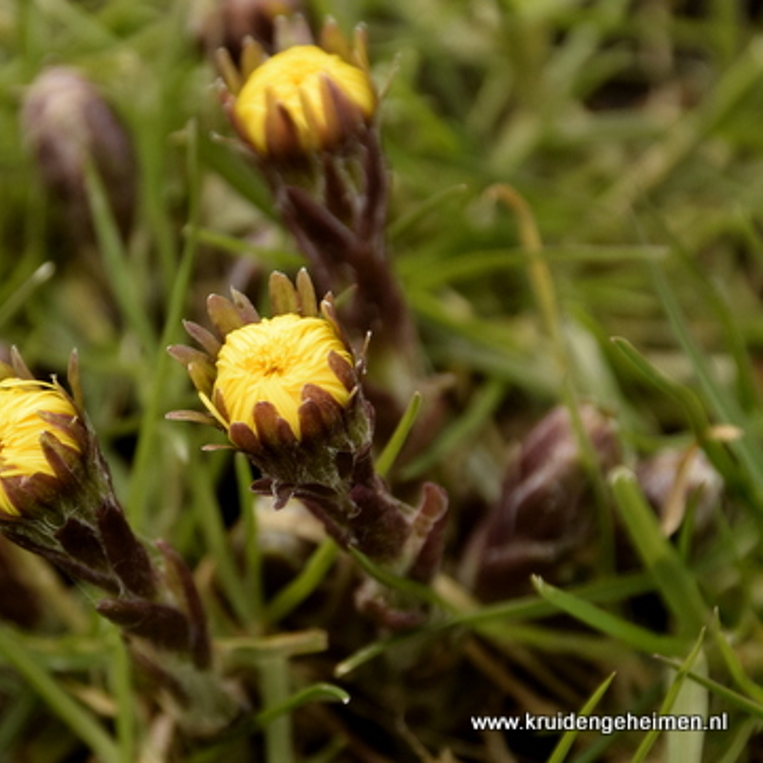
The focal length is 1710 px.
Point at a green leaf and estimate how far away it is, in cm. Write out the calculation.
Pixel: (658, 554)
Edges: (613, 470), (698, 630)
Size in pixels = sqrt((698 - 613)^2 + (630 - 470)^2) = 181 px
Actual size: about 1.5 cm
Depth = focal length * actual size / size in pixels = 1710 * 1.5 / 181 = 14.2 cm
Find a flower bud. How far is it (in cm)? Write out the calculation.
Pixel: (277, 375)
Edges: (208, 309), (362, 449)
Size in pixels = sqrt((362 - 208)^2 + (449 - 309)^2) = 208 px
Actual size: about 1.5 cm
Depth = focal length * actual size / size in pixels = 1710 * 1.5 / 208 = 12.3 cm
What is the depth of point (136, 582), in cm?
13.7
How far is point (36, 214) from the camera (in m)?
0.195
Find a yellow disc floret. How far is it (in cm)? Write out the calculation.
Pixel: (299, 94)
Edges: (235, 110), (366, 75)
Size in pixels = sqrt((366 - 235)^2 + (110 - 75)^2) = 136 px
Actual size: about 1.1 cm
Depth = focal length * actual size / size in pixels = 1710 * 1.1 / 136 = 13.8 cm
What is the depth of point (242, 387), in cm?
12.5
